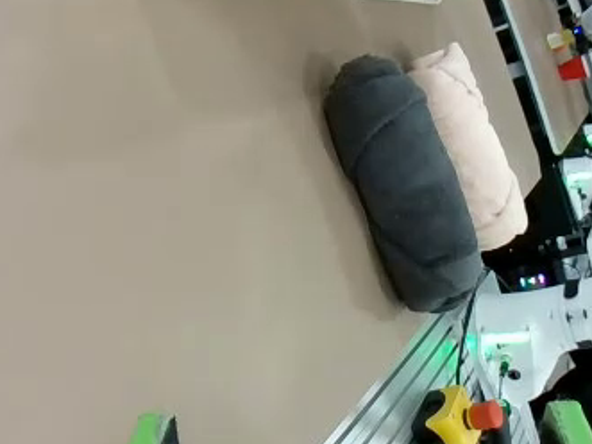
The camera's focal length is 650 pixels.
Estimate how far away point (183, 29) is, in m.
0.382
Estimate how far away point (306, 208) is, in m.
0.454
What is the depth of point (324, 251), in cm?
46.2
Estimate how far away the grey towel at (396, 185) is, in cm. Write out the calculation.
Physical span: about 7.8 cm
Opposite edges: (359, 201), (451, 164)
Span in pixels = sqrt((451 - 359)^2 + (201 - 164)^2) = 99 px
Depth = focal length * physical span / span in pixels = 650 * 7.8 / 99 = 51.2 cm
